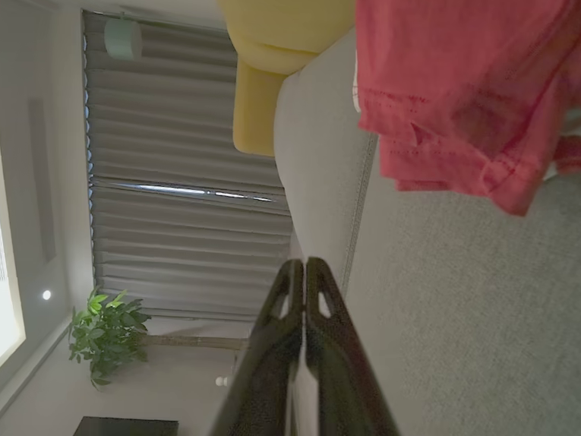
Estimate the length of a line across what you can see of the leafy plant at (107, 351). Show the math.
Physical span ~ 72.2 cm
Edge pixels: (105, 384), (111, 300)
Span in the image = sqrt((111 - 105)**2 + (384 - 300)**2) = 84 px
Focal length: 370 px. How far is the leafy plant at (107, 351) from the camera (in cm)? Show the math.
Depth = focal length * physical span / span in the image = 370 * 72.2 / 84 = 318.0 cm
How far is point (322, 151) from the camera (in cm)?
72.3
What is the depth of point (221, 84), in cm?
336.7
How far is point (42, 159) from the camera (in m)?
3.26
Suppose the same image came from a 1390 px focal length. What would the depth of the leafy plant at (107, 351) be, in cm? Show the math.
Depth = focal length * physical span / span in the image = 1390 * 72.2 / 84 = 1194.7 cm
